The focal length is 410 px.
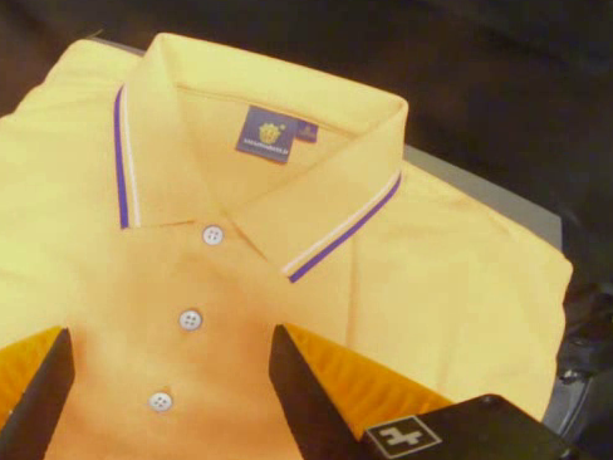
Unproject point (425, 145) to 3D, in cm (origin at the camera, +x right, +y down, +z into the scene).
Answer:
(23.7, -17.4, 74.5)

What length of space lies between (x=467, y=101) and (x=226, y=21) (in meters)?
0.416

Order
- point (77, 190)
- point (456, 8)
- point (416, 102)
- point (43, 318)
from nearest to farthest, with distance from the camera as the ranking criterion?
1. point (43, 318)
2. point (77, 190)
3. point (456, 8)
4. point (416, 102)

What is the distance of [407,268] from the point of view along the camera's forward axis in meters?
0.199

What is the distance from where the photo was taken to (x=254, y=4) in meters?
0.476

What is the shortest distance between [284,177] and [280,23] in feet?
1.441

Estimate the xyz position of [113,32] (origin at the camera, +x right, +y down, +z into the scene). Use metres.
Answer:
(-0.310, -0.388, 0.553)

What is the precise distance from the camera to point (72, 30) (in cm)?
54.9

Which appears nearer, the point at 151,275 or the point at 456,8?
the point at 151,275

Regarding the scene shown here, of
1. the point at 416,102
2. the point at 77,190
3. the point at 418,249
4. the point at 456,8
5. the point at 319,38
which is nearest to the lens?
the point at 77,190

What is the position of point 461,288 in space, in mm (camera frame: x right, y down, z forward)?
(86, 37, 205)

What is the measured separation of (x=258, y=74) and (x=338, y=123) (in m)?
0.049

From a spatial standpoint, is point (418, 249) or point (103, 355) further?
point (418, 249)

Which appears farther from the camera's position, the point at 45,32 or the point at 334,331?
the point at 45,32

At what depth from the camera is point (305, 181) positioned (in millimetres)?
186

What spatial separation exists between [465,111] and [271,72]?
555 millimetres

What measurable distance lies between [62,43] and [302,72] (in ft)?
2.207

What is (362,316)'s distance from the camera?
0.182 meters

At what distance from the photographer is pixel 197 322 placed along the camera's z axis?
0.157 m

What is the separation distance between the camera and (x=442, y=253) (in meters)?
0.209

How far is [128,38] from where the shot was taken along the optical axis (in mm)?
566

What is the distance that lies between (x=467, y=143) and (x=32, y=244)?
739 millimetres

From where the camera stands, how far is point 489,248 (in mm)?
221
